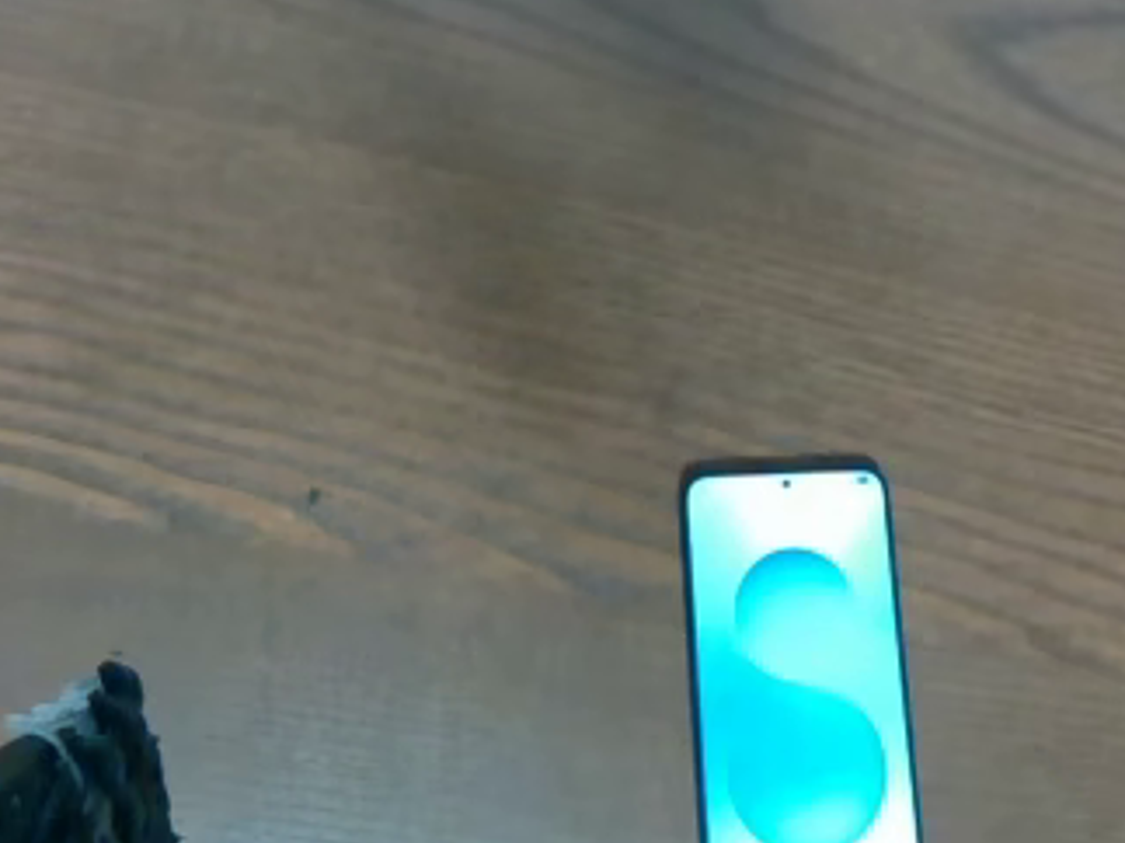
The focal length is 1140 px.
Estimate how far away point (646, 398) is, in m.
0.406
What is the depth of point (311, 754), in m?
0.355
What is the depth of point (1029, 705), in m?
0.409
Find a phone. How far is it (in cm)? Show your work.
Location: (806, 757)
Endpoints: (694, 711), (908, 691)
Apparent size = √((908 - 694)² + (711 - 691)²) = 215 px
Real size ≈ 7.5 cm
Depth = focal length · real size / apparent size = 1140 · 7.5 / 215 = 39.8 cm
